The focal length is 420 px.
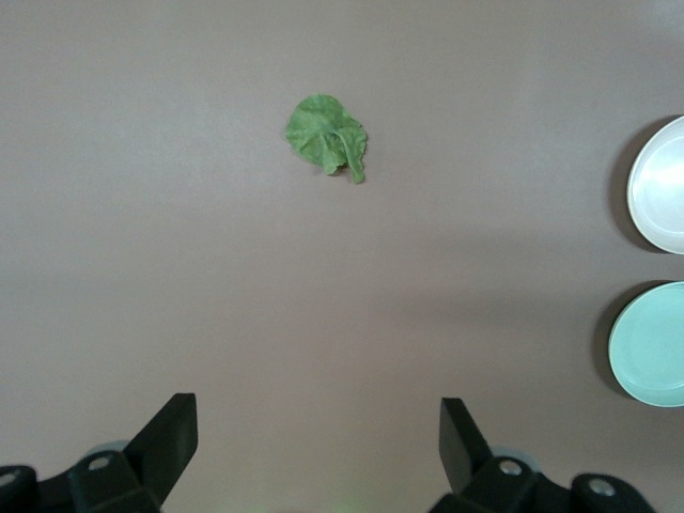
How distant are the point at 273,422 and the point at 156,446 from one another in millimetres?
591

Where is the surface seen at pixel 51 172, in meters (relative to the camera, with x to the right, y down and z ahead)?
(-0.430, -0.130, 0.601)

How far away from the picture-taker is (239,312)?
2.089ft

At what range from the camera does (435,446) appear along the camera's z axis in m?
0.673

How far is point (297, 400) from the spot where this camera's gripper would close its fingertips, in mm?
526

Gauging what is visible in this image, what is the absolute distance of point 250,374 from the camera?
65.4 centimetres

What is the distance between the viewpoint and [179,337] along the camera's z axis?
0.644 meters

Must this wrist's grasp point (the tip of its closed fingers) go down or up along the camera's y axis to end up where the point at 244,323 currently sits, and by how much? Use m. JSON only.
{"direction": "down", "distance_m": 0.034}

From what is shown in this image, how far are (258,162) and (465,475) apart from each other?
545mm

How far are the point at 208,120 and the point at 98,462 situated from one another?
0.560 metres

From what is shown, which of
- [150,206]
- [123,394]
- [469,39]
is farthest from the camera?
[123,394]

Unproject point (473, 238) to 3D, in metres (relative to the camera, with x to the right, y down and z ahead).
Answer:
(0.191, -0.033, 0.614)

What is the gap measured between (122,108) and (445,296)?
1.784 feet

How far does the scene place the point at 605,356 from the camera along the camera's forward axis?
2.116ft

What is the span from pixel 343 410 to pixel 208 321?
0.256 metres

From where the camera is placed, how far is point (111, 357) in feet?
2.137

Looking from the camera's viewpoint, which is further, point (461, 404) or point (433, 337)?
point (433, 337)

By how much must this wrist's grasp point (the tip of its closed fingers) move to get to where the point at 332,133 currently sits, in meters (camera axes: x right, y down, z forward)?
(-0.007, -0.239, 0.408)

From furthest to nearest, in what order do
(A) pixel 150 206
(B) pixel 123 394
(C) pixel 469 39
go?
(B) pixel 123 394
(A) pixel 150 206
(C) pixel 469 39

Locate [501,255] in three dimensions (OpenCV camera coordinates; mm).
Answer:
(234, -8, 618)

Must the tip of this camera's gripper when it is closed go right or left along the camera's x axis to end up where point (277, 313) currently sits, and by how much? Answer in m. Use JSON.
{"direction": "left", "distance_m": 0.094}

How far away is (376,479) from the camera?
0.684m

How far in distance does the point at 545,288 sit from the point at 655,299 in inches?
6.41

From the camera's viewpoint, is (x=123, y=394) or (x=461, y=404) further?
(x=123, y=394)

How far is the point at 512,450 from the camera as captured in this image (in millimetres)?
673

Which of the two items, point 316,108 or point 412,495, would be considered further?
point 412,495

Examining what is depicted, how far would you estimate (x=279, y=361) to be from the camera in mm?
650
